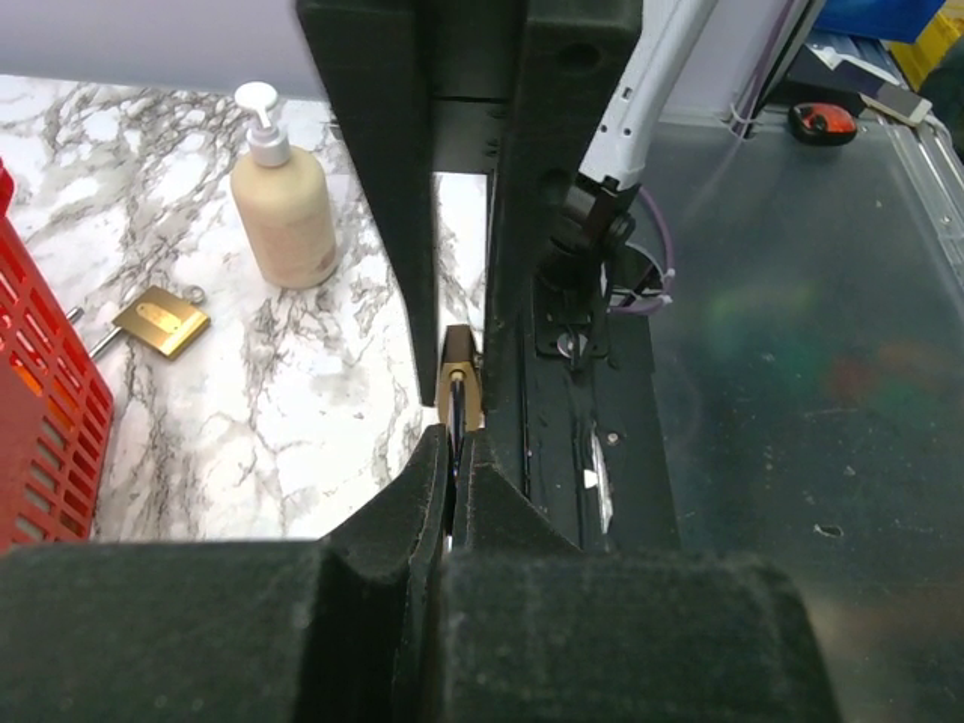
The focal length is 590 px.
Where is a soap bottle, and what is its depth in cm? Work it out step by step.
Location: (286, 204)
Edge pixels: (234, 200), (322, 171)
Span in the image = sqrt((322 - 234)**2 + (200 - 171)**2) = 93 px
Physical span ~ 7.6 cm
Depth = focal length * physical span / span in the image = 590 * 7.6 / 93 = 48.2 cm
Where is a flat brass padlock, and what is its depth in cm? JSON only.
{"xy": [158, 320], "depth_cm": 51.9}
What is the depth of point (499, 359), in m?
0.173
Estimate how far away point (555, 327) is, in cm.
56.8
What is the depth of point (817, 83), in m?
0.770
